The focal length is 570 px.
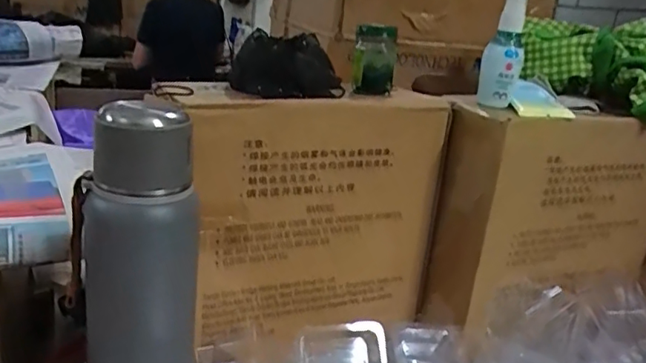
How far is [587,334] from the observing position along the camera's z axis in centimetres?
58.0

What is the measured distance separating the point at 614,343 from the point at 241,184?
404 millimetres

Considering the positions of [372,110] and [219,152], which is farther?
[372,110]

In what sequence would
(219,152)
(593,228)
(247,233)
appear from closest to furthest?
(219,152), (247,233), (593,228)

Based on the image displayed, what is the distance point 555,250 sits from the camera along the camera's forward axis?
0.630 metres

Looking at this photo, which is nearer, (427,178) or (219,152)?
(219,152)

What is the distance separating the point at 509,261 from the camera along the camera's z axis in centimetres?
60.3

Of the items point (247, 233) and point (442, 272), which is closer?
point (247, 233)

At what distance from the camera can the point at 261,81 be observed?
535 millimetres

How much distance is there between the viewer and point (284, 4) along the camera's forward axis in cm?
110.4

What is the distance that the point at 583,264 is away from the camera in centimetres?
66.2

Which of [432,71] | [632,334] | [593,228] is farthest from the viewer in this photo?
[432,71]

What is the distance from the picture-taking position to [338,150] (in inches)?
21.37

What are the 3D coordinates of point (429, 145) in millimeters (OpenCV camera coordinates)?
(108, -36, 581)

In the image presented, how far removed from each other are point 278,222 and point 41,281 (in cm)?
29.7

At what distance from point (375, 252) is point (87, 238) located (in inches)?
11.53

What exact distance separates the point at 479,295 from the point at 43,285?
1.575 ft

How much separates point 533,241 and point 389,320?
178 millimetres

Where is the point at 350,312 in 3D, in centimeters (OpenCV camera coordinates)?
(2.9, 14.2, 61.6)

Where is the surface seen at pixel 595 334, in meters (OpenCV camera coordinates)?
(0.273, 0.154, 0.579)

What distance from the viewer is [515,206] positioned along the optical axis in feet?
1.893

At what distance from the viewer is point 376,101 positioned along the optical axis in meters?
0.551

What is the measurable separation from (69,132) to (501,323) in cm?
80.3
